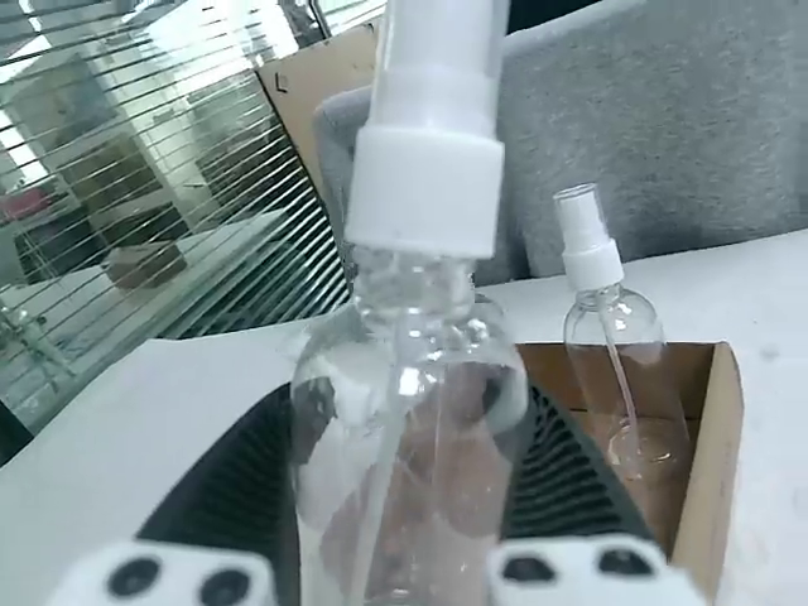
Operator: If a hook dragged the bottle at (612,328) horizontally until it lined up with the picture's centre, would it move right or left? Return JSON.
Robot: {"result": "left"}
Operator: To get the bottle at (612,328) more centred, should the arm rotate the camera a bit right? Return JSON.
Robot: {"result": "yes"}
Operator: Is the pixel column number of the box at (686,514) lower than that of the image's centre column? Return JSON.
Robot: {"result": "no"}
